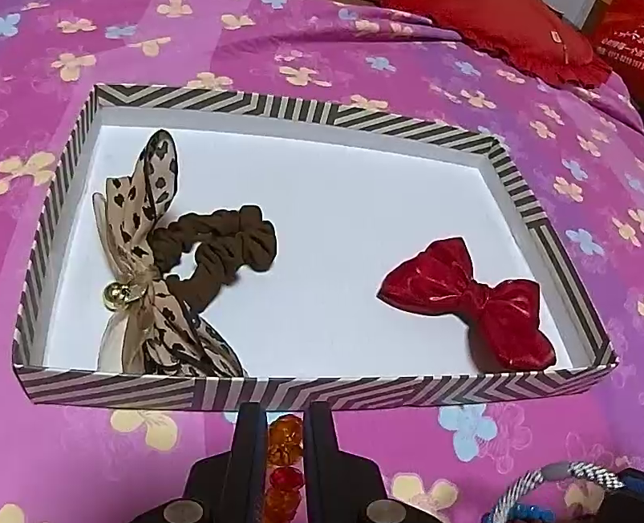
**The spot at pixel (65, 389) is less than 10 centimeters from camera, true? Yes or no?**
No.

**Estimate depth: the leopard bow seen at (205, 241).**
26.7 centimeters.

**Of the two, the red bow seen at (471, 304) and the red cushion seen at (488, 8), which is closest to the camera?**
The red bow.

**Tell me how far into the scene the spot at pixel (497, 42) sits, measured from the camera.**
68.9 centimeters.

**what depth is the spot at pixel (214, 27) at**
48.1 centimeters.

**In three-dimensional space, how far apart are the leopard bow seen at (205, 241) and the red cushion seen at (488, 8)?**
69.0 centimeters.

